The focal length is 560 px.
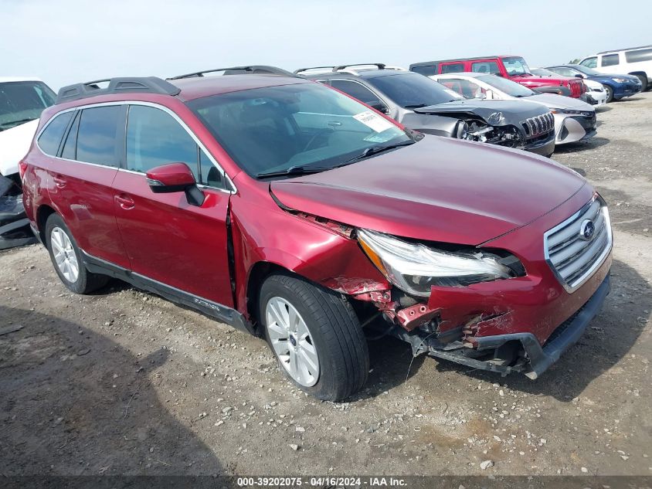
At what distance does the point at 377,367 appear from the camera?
11.6 ft

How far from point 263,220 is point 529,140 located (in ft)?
18.0

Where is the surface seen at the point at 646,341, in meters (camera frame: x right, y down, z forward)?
(1.99, 0.60, 3.46)

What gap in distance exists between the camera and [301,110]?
13.1 feet

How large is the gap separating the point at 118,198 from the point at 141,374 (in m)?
1.27

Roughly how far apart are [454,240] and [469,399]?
105cm

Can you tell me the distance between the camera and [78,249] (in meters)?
4.95

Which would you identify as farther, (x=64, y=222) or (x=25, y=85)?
(x=25, y=85)

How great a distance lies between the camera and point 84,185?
4.43 metres

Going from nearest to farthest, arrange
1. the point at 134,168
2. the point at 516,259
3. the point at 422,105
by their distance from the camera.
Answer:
the point at 516,259
the point at 134,168
the point at 422,105

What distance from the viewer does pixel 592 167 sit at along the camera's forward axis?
8.54m

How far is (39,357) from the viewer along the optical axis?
4295mm

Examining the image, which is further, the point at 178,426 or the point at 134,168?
the point at 134,168

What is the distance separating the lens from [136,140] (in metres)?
4.03

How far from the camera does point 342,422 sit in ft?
10.1

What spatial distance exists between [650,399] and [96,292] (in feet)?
15.3

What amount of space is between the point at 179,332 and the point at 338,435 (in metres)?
1.92

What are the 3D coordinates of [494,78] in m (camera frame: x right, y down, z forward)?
(3.42, -3.37, 11.29)

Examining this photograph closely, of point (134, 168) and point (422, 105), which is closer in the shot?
point (134, 168)

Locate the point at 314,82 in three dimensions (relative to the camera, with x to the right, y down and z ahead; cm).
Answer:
(-9, -134, 459)

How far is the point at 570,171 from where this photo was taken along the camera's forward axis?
3.56 metres

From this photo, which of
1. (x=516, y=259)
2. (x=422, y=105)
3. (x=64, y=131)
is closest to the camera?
(x=516, y=259)

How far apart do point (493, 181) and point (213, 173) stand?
165 cm
